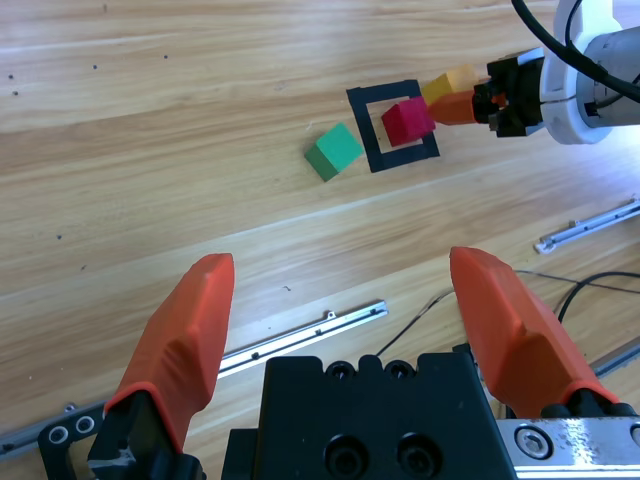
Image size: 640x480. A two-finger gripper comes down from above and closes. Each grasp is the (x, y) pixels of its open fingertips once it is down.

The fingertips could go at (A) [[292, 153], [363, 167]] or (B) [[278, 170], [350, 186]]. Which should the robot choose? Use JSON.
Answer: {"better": "A", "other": "slips"}

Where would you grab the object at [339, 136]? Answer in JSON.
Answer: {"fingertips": [[307, 133], [349, 180]]}

